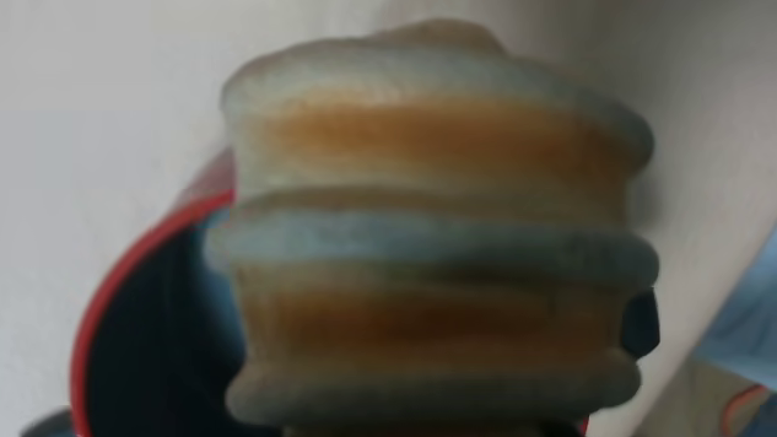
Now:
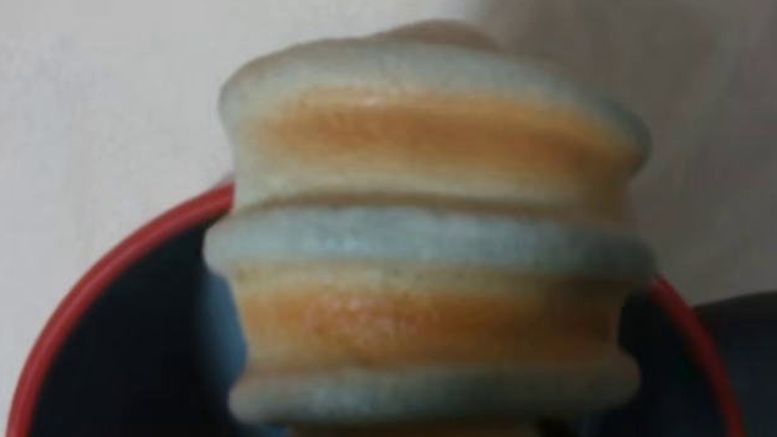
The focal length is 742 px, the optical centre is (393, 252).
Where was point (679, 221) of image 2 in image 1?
hidden
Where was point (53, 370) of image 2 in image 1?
[95, 342]
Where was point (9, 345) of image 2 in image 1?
[50, 323]
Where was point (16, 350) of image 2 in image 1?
[56, 326]
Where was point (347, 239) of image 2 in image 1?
moved
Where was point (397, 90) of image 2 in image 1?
moved
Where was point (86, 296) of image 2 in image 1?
[110, 290]
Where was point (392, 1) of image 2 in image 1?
[305, 21]
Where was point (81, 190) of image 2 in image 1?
[86, 198]
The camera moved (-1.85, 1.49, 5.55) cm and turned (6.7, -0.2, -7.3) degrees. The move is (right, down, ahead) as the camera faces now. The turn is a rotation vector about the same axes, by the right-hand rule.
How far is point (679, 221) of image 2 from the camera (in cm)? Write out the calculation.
Match in image 1: hidden, so can't triangulate
Depth ≈ 20.2 cm
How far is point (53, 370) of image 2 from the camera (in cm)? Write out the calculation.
Match in image 1: (95, 342)
Lens distortion: small
Corrected for the turn = (95, 342) rotated by (-6.7, 0.2, 7.3) degrees = (78, 392)
Parallax in x = 78 - 53 = 25 px
Pixels from centre = 78 - 393 = -315 px
Depth = (focal length × move right - pixels from centre × move ahead) / parallax = (742 × (-1.85) - (-315) × 5.55) / 25 = (-1372.7 - (-1748.25)) / 25 = 375.55 / 25 = 15.0 cm
